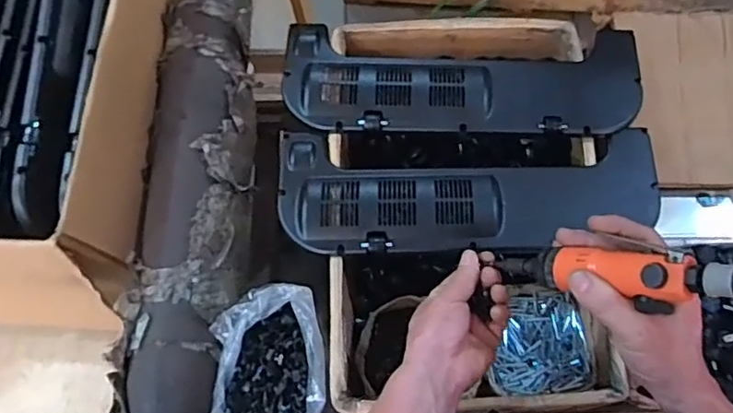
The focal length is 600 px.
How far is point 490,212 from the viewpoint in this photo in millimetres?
733

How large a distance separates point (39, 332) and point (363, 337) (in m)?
0.502

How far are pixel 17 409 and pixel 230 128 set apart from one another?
0.517 m

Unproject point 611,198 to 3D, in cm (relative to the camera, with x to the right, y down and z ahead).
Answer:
(31.0, -1.0, 73.4)

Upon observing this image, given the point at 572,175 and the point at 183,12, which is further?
the point at 183,12

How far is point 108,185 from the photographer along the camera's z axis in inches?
30.00

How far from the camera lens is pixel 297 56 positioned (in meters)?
0.835

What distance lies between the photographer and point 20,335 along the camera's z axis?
948mm

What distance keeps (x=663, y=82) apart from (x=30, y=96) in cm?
84.0

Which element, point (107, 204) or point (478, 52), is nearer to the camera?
point (107, 204)

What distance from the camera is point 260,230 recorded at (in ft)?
3.353

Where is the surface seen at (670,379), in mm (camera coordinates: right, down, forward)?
(241, 137, 453)

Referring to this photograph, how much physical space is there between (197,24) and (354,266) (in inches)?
16.06

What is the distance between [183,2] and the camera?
2.874 ft

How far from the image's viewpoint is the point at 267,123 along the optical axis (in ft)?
3.352

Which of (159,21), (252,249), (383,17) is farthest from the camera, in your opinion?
(383,17)

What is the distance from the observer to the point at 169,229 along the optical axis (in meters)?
0.768

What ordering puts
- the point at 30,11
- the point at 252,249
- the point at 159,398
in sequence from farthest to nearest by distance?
1. the point at 252,249
2. the point at 30,11
3. the point at 159,398

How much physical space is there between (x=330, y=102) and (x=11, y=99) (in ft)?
1.231

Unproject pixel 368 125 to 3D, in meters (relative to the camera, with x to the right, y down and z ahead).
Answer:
(0.004, -0.105, 0.788)

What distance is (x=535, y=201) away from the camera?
0.740 meters

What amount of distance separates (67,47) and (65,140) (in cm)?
11.9

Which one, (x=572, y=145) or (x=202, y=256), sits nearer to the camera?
(x=202, y=256)
